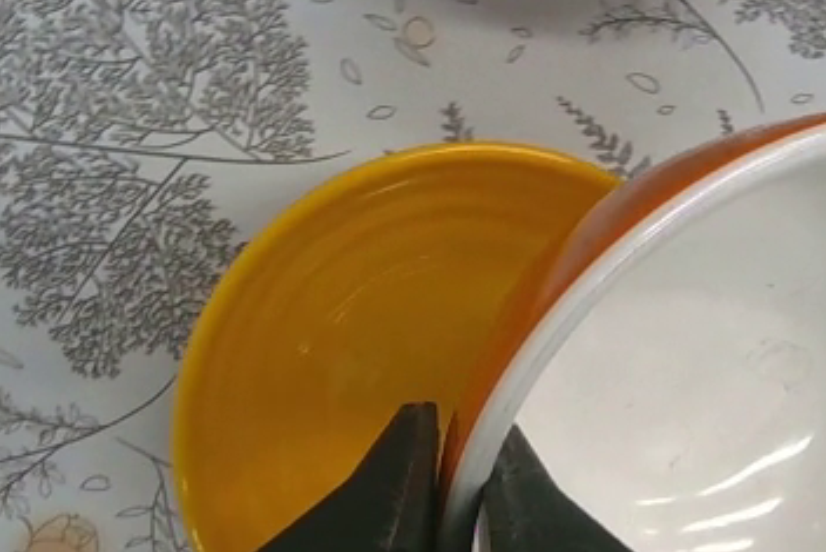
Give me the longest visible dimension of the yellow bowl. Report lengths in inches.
~3.8 inches
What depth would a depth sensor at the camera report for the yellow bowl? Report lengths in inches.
~7.7 inches
